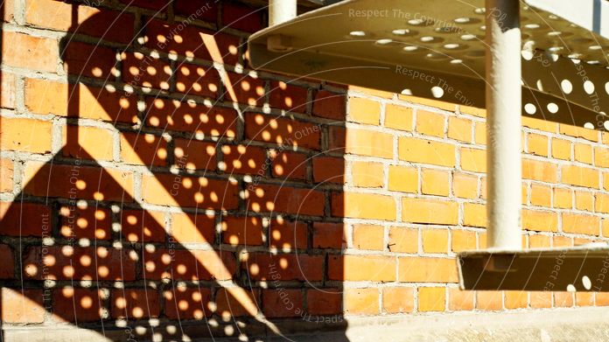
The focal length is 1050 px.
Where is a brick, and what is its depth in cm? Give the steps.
Location: (79, 263)
Edges: (23, 262), (136, 264)
Size in pixels = √((136 − 23)² + (264 − 262)²) = 113 px
True size ≈ 24.0 cm
Distance from the camera = focal length × true size ÷ size in pixels = 1050 × 24.0 ÷ 113 = 223.0 cm
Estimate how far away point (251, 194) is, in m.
2.474
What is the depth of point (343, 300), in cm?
260.8
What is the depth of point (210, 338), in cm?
240.6
